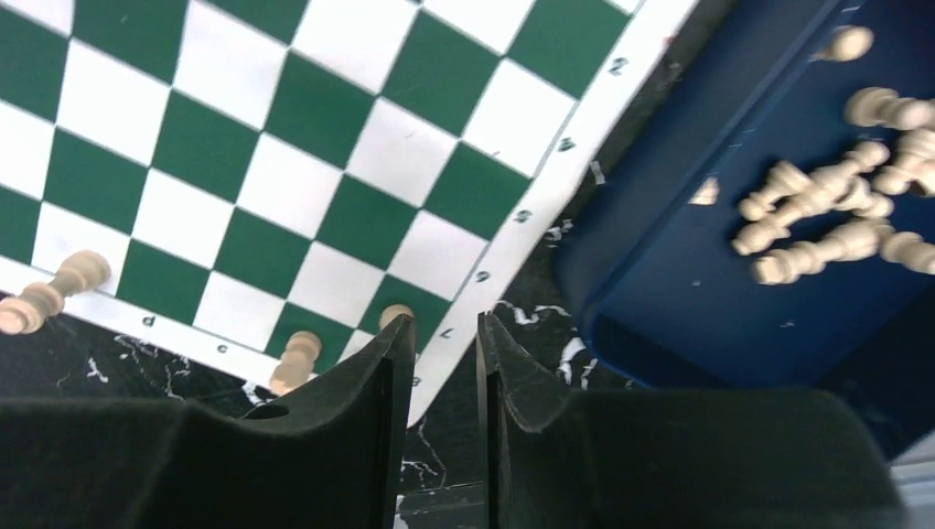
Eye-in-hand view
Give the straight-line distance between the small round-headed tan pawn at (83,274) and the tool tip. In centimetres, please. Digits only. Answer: 17.7
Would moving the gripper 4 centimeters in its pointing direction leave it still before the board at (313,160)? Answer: Yes
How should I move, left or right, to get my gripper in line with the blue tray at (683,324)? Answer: right
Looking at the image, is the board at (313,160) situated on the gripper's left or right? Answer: left
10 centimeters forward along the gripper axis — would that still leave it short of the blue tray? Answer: No
